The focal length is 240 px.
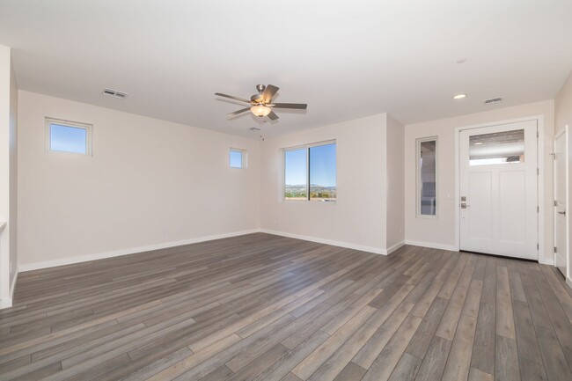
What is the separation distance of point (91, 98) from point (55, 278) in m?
2.88

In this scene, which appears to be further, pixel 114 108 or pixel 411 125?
pixel 411 125

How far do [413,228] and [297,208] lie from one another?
2.80 m

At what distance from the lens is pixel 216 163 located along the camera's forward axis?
637 centimetres

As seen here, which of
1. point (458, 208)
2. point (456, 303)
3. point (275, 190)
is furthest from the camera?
point (275, 190)

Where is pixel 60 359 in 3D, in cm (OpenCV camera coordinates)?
(-170, 127, 184)

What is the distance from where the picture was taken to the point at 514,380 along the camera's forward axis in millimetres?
1640

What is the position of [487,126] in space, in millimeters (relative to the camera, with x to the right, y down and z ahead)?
(3890, -1243, 4727)

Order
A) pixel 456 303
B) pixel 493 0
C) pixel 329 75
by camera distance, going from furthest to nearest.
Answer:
1. pixel 329 75
2. pixel 456 303
3. pixel 493 0

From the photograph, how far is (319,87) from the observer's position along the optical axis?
363cm

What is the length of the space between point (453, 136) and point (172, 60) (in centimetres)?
532

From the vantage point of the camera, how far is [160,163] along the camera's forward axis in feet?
17.5

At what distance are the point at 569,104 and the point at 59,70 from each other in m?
6.78

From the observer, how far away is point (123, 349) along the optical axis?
1.95m

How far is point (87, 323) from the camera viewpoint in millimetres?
2346

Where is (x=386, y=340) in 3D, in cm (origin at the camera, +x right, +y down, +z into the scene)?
(86, 127, 208)

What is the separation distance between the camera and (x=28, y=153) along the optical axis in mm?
3869

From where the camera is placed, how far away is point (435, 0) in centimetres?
197

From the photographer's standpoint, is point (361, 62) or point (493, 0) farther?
point (361, 62)

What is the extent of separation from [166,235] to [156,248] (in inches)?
13.4

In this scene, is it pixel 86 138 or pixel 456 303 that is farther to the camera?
pixel 86 138

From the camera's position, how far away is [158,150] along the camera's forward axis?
5332 mm

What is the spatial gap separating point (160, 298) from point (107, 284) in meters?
1.02
